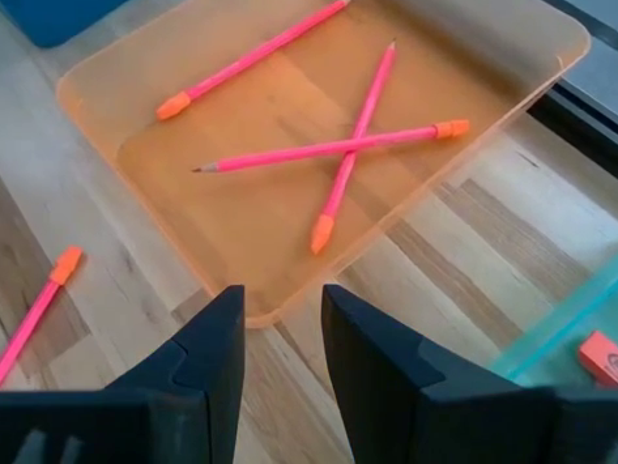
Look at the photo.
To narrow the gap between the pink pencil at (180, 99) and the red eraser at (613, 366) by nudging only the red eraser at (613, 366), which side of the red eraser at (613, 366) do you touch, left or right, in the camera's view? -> Right
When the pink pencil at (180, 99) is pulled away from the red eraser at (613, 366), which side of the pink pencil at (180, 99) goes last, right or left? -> Right
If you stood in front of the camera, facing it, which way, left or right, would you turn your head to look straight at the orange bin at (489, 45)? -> Left
